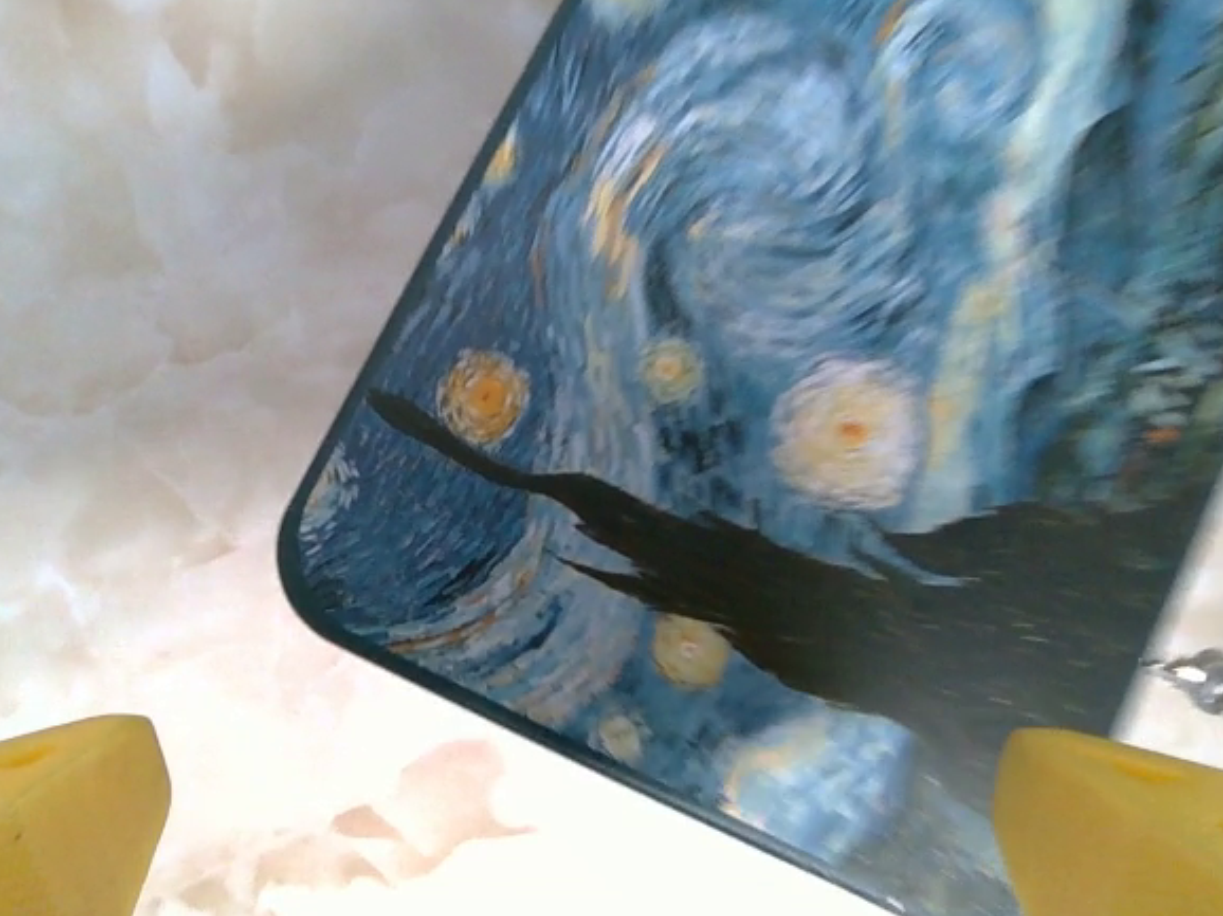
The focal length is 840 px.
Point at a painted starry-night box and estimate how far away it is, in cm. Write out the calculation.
Pixel: (773, 453)
Edge pixels: (488, 144), (1206, 492)
Size in the image = sqrt((1206 - 488)^2 + (492 - 144)^2) = 798 px
True size ≈ 12.4 cm
Distance from the camera = focal length * true size / size in the image = 840 * 12.4 / 798 = 13.1 cm
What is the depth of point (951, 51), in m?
0.128
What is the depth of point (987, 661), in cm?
12.6
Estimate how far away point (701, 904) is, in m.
0.195
